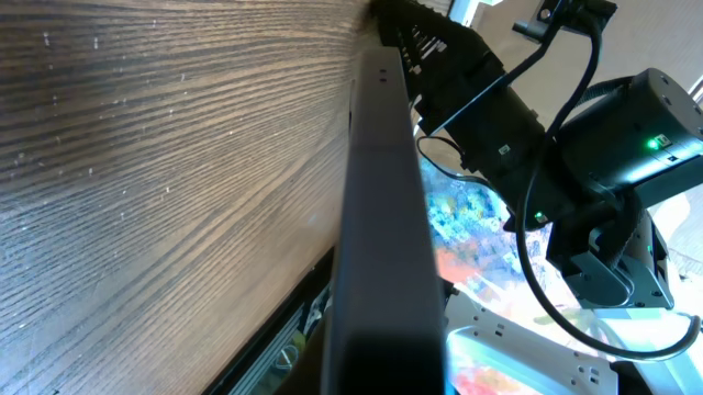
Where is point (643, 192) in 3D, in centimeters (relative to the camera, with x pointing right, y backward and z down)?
(18.5, -22.5, -0.4)

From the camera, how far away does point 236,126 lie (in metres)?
0.184

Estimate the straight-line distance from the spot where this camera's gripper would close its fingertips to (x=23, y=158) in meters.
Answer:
0.105

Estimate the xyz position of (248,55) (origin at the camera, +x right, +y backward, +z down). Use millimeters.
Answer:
(-49, -168, -67)

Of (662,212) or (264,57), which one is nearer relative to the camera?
(264,57)

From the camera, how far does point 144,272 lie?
6.76 inches

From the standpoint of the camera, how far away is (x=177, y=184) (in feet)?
0.539

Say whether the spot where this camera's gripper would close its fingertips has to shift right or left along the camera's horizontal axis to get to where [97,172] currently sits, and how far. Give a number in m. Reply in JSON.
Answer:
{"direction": "left", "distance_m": 0.089}

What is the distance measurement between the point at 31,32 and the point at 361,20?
0.676 ft

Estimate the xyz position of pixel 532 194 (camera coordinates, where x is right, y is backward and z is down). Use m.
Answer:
(0.129, -0.255, -0.003)

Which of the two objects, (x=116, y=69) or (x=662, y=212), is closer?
(x=116, y=69)

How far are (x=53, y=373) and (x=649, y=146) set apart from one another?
31.7cm

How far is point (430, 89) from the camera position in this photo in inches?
9.72

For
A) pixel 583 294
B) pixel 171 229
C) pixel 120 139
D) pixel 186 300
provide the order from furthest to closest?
pixel 583 294 → pixel 186 300 → pixel 171 229 → pixel 120 139

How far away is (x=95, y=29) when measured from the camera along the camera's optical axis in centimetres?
10.3

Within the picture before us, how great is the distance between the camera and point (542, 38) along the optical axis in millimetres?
233

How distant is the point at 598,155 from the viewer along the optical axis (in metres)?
0.219

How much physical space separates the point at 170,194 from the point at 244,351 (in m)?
0.258

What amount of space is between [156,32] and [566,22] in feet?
0.776

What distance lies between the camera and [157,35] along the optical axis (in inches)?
4.79

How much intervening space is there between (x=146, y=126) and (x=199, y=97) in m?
0.027

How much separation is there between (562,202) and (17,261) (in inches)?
11.41

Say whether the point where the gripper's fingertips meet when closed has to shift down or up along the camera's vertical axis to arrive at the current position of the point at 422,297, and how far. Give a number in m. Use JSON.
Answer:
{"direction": "up", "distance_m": 0.019}

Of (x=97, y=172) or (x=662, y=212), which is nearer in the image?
(x=97, y=172)

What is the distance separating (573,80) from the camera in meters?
0.756

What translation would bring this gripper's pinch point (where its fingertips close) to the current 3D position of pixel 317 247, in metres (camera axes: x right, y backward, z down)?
(-0.041, -0.334, 0.025)

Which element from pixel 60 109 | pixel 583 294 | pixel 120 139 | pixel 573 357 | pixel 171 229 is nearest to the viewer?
pixel 60 109
